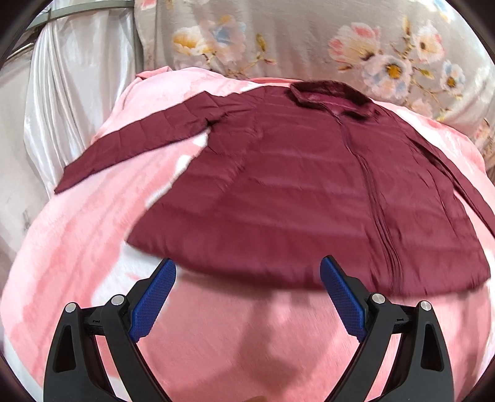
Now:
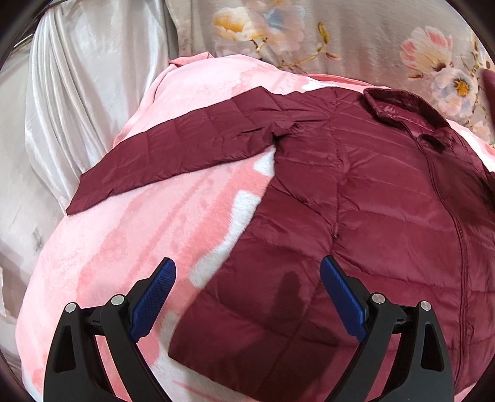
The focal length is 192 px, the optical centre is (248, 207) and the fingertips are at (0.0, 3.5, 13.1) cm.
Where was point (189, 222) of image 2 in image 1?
[147, 176]
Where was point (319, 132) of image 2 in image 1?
[243, 117]
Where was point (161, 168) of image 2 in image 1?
[130, 150]
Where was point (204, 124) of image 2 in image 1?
[162, 120]
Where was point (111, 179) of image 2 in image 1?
[92, 163]
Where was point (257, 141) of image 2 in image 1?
[197, 127]
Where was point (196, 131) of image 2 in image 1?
[155, 125]
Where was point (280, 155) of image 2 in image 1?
[211, 132]
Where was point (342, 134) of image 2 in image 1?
[263, 117]
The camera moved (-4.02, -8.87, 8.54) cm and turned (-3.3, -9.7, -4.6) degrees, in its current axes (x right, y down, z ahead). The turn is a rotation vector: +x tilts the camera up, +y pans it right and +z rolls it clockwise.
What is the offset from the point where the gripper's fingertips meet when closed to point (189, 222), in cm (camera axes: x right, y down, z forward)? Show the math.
In image 1: (147, 176)
Lens distortion: too large to triangulate
Depth ≈ 19.2 cm
Right of the camera ≈ -6.2 cm
Down from the camera ≈ 1.6 cm
Offset = (right, down, depth) − fingertips = (-6.2, 1.6, 19.2) − (0.0, 3.5, 13.1) = (-6.2, -1.9, 6.1) cm
Between the fingers? no
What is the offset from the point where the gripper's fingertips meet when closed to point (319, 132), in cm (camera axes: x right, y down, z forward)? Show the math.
In image 1: (243, 117)
Lens distortion: too large to triangulate
Depth ≈ 25.8 cm
Right of the camera ≈ 10.6 cm
Down from the camera ≈ -11.3 cm
Offset = (right, down, depth) − fingertips = (10.6, -11.3, 25.8) − (0.0, 3.5, 13.1) = (10.6, -14.8, 12.7) cm
Between the fingers? no
